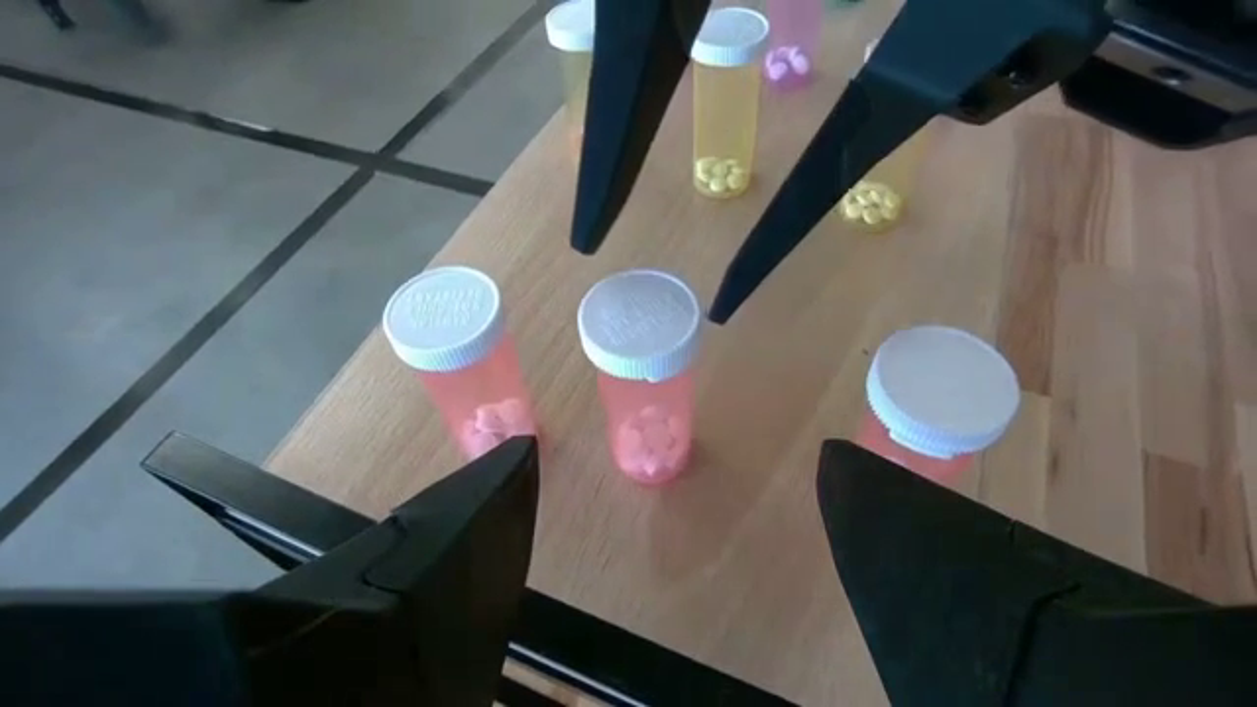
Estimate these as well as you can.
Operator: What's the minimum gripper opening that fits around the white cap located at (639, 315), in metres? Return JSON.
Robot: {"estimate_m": 0.026}
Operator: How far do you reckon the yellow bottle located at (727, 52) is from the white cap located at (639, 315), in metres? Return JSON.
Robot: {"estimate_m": 0.117}
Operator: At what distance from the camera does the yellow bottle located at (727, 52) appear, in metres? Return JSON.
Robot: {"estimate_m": 0.206}
